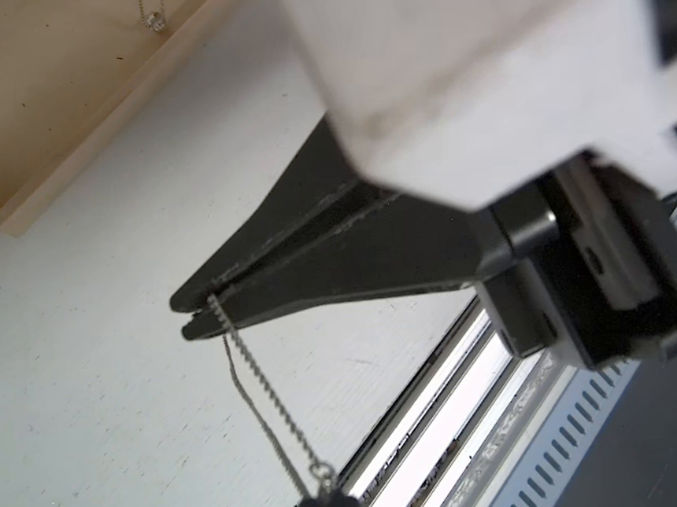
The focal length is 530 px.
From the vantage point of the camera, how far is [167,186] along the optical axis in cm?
36.5

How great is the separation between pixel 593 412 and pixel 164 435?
0.319 meters

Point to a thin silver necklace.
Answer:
[283,413]

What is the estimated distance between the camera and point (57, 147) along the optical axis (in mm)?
348

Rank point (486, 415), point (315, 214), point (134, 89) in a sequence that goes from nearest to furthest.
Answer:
1. point (315, 214)
2. point (134, 89)
3. point (486, 415)

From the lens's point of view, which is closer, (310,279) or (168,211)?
(310,279)

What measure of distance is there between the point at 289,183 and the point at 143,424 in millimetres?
283

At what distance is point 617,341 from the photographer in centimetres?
11.1

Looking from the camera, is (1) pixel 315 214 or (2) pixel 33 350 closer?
(1) pixel 315 214

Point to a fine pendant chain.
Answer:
(156,22)

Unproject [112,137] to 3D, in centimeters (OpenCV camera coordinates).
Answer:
(-15.3, -7.4, 35.3)

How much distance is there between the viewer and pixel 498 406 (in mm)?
404

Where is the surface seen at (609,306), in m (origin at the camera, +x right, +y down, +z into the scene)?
(0.056, 0.010, 0.110)

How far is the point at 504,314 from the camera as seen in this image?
0.143 m

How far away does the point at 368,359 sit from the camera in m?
0.386

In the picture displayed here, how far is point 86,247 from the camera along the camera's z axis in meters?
0.348

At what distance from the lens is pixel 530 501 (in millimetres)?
401

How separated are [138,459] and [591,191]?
32.8 centimetres

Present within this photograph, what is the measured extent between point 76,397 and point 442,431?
249 millimetres
